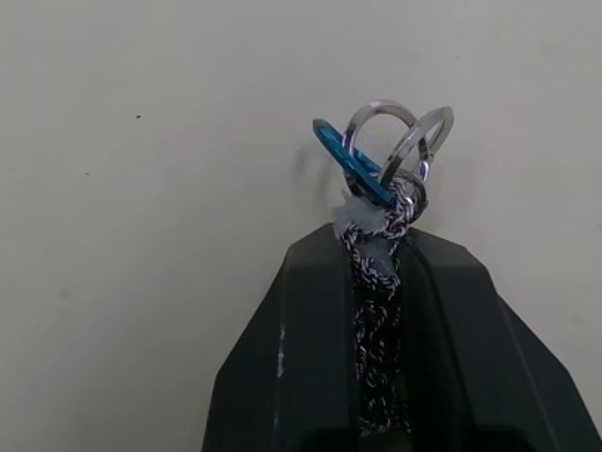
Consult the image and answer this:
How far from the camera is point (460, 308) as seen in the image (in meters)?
0.070

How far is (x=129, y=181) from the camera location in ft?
0.365

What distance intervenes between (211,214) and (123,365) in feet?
0.098

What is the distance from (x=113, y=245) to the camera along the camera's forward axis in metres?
0.106

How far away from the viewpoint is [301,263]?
81 mm

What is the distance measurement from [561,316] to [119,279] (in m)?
0.077

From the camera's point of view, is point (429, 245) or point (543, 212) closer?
point (429, 245)

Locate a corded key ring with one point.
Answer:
[384, 160]

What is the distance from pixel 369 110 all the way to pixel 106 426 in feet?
0.233

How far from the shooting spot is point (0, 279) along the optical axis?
10.2 centimetres

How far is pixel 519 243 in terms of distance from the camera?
10.6 centimetres

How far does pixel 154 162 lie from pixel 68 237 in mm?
21

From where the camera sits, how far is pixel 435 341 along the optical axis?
0.068 meters

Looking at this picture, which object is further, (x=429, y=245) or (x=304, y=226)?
(x=304, y=226)

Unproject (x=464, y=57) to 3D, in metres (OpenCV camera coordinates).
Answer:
(0.037, -0.038, 0.127)

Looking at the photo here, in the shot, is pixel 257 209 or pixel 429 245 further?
pixel 257 209

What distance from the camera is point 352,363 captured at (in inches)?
2.54

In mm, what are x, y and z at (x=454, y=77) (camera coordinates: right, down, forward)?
(33, -32, 124)
